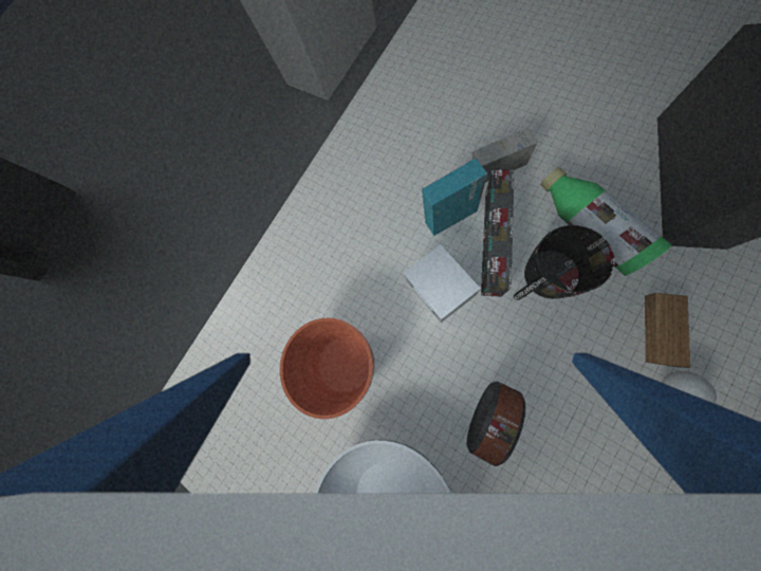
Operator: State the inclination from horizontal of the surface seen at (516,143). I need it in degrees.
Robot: 1
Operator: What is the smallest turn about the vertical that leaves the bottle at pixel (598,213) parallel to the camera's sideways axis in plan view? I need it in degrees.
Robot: 53
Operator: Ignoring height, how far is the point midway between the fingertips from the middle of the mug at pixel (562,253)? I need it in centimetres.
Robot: 19.3
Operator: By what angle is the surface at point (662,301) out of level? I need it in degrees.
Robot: 2
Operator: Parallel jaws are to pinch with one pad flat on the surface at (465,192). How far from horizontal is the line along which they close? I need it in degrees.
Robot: 1
